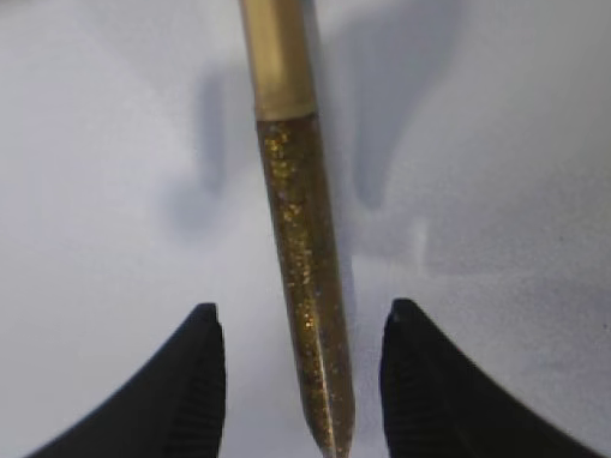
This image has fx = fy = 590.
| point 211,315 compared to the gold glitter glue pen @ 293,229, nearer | point 211,315 |
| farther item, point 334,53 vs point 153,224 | point 153,224 |
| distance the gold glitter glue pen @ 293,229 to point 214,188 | 2.5 cm |
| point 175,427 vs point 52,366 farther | point 52,366 |
